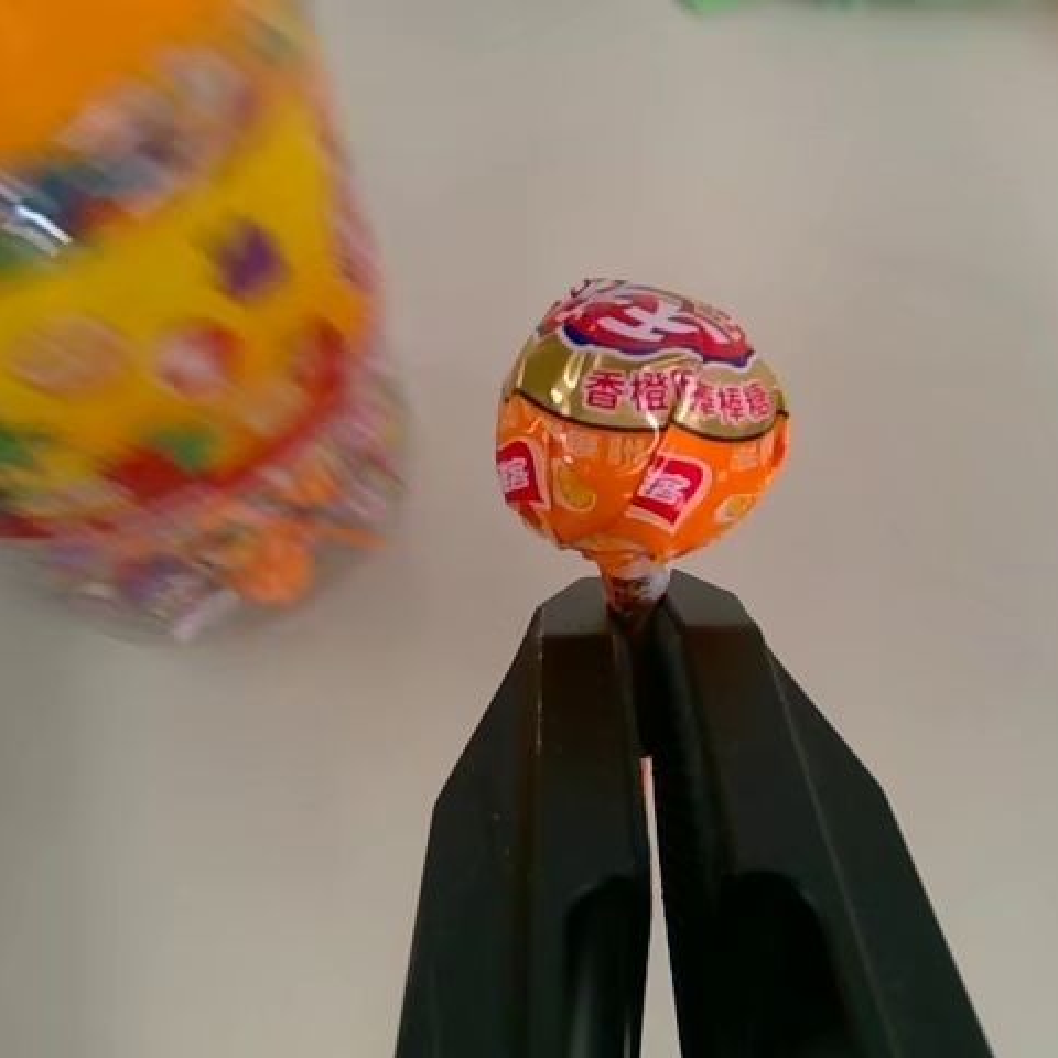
From this photo, how wide is the orange lollipop?
Answer: 2.8 cm
